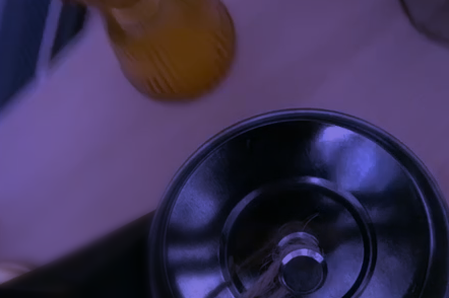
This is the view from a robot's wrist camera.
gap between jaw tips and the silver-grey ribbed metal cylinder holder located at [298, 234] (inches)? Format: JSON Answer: {"answer_in": 1.2}
